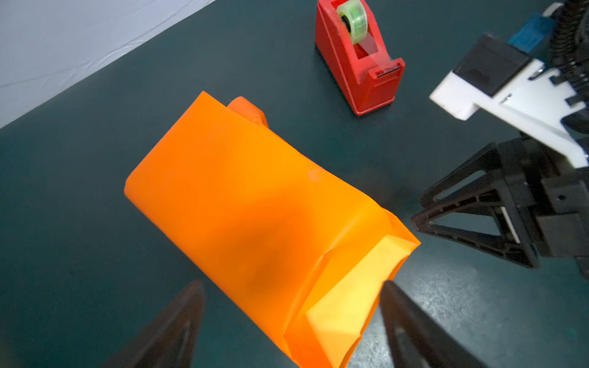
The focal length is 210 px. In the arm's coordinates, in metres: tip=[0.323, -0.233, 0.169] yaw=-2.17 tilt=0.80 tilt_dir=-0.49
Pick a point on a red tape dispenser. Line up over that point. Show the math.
Red tape dispenser: at (359, 63)
Where the gripper would land: (300, 277)
Error right in the image ≈ 0.079 m
Error up in the image ≈ 0.233 m
Image right, in the arm's axes = (cos(yaw), sin(yaw)) = (cos(-2.17), sin(-2.17)) = (-0.564, -0.826)
Image up, in the arm's axes = (-sin(yaw), cos(yaw)) = (0.826, -0.564)
Move = error right × image right + error up × image up = 0.079 × (-0.564, -0.826) + 0.233 × (0.826, -0.564) = (0.148, -0.197) m
Goal = tip + move = (0.323, -0.233) + (0.148, -0.197) = (0.471, -0.430) m
Length of the move = √(0.148² + (-0.197)²) = 0.246 m
Lined up before moving (within 0.02 m)? 0.246 ≥ 0.02, so no
